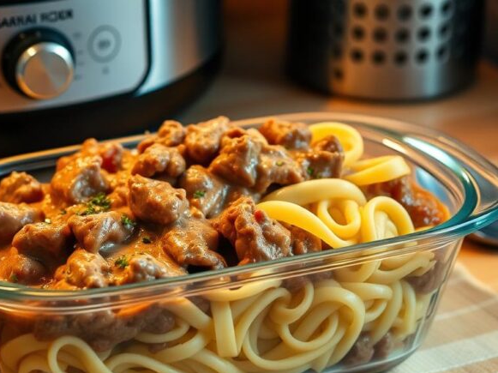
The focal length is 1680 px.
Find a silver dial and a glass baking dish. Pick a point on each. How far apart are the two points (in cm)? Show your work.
Silver dial: pixel (45, 69), depth ≈ 88.3 cm
Glass baking dish: pixel (196, 307), depth ≈ 68.7 cm
Gap across the image ≈ 14.1 cm
Depth gap = 88.3 - 68.7 = 19.6 cm
Total distance = √(gap across the image² + depth gap²) = √(14.1² + 19.6²) = 24.1 cm
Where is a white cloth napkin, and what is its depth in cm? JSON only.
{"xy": [429, 372], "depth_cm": 75.6}
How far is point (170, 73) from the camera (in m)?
0.948
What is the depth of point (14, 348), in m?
0.690
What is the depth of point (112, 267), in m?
0.697
